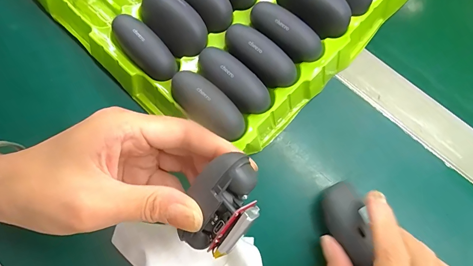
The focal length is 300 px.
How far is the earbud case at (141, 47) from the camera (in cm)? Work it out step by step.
Opposite edges: (114, 17), (172, 76)
Actual span ≈ 6.6 cm
Apparent span = √((172 − 114)² + (76 − 17)²) = 83 px
Depth = focal length × actual span / apparent span = 300 × 6.6 / 83 = 23.9 cm
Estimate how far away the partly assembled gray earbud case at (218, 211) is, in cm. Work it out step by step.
Opposite edges: (218, 156), (218, 257)
Actual span ≈ 5.7 cm
Apparent span = 257 − 156 = 101 px
Depth = focal length × actual span / apparent span = 300 × 5.7 / 101 = 16.9 cm
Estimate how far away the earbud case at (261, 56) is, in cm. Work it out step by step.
Opposite edges: (229, 27), (292, 85)
Actual span ≈ 6.6 cm
Apparent span = √((292 − 229)² + (85 − 27)²) = 86 px
Depth = focal length × actual span / apparent span = 300 × 6.6 / 86 = 23.0 cm
